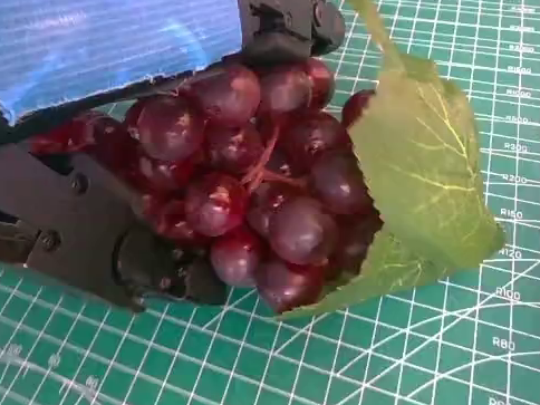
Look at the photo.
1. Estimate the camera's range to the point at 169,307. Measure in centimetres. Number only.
14.7
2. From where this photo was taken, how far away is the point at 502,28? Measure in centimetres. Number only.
20.5
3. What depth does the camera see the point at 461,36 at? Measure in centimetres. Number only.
20.5
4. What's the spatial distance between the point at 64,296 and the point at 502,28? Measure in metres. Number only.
0.221
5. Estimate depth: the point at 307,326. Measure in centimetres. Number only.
14.1
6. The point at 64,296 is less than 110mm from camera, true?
No
